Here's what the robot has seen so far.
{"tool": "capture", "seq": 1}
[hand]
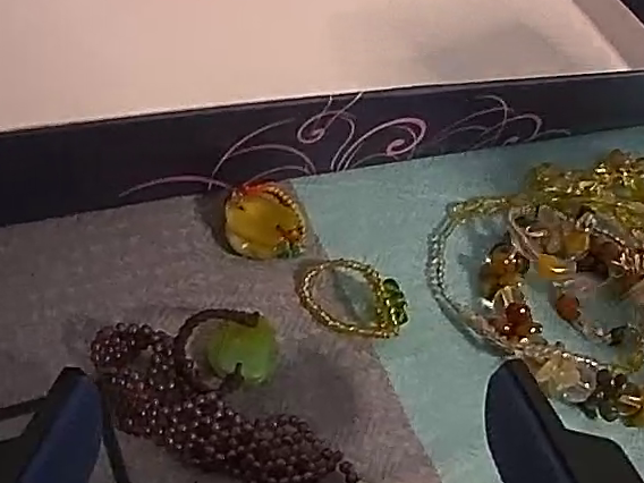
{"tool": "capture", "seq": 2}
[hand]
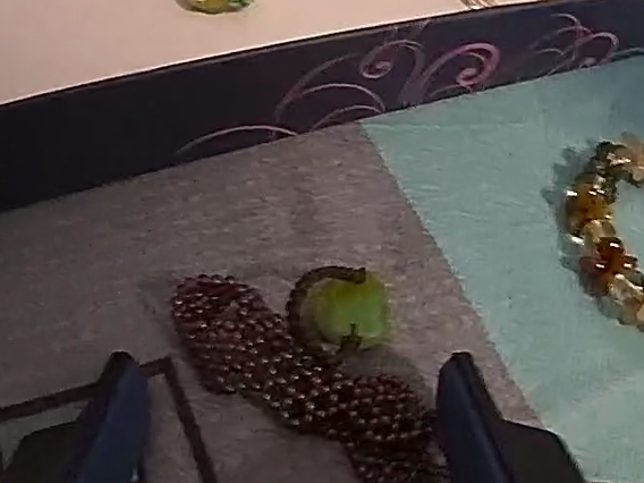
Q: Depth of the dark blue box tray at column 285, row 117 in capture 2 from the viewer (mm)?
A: 158
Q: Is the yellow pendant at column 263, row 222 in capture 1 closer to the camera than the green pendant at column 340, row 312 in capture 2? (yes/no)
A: no
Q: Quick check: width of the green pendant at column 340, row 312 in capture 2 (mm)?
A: 20
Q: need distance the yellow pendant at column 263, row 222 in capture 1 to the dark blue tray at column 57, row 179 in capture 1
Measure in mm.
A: 49
